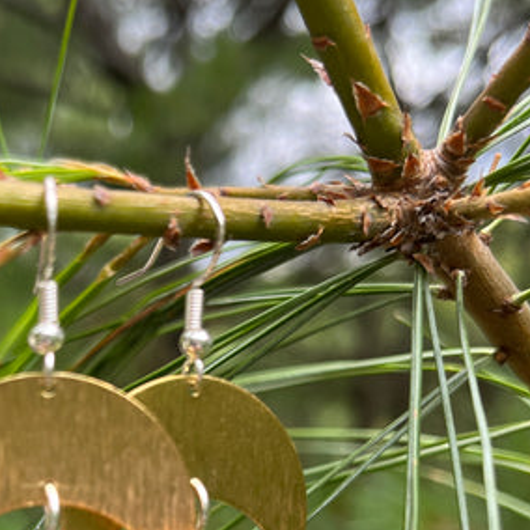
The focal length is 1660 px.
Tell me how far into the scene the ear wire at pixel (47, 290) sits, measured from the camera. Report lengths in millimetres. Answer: 160
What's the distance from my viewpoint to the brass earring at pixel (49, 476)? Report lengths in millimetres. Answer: 155
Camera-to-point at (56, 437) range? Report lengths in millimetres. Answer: 155
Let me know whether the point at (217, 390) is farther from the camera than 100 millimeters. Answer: Yes.
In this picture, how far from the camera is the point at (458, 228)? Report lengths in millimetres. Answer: 168
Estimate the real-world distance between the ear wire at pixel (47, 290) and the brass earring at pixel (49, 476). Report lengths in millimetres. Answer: 19
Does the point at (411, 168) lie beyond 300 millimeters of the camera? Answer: No.
